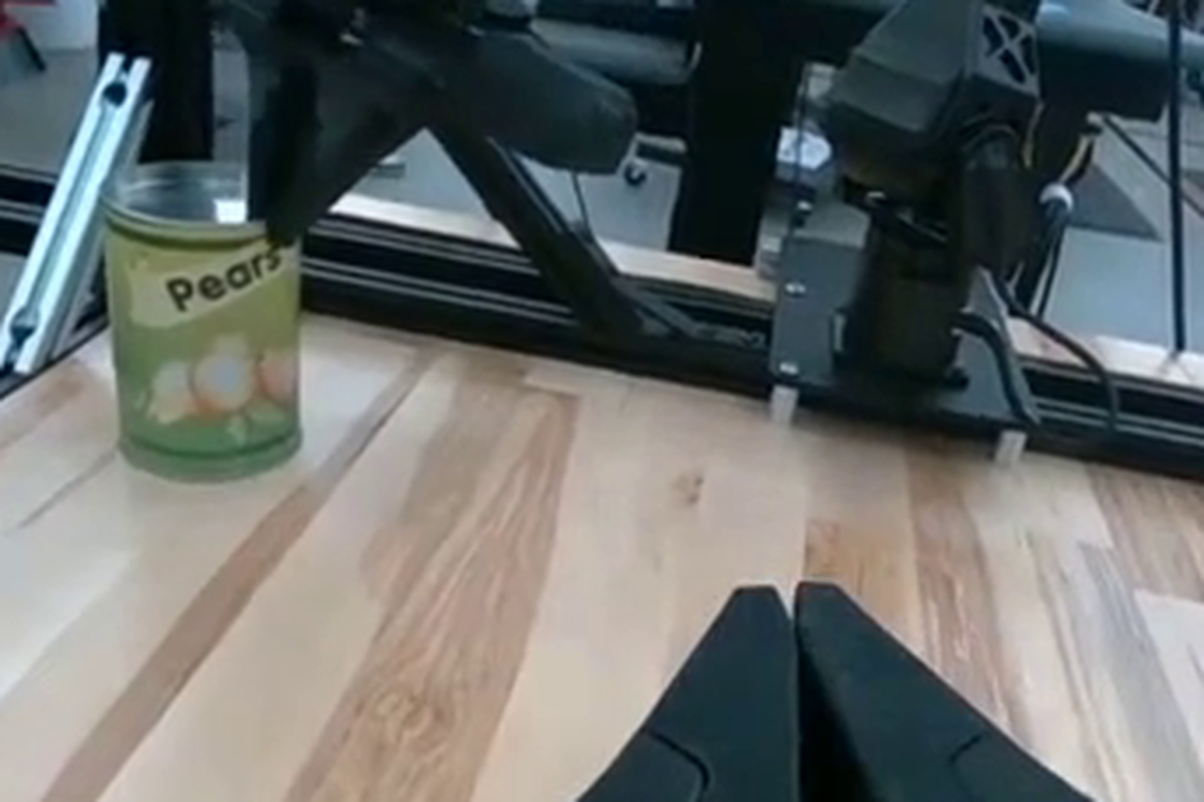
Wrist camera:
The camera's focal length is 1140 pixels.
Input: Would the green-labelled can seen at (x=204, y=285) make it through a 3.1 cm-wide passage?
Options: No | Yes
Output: No
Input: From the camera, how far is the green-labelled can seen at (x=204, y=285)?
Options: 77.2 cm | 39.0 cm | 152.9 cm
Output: 39.0 cm
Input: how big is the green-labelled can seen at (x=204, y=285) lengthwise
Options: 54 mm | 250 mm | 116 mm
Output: 116 mm
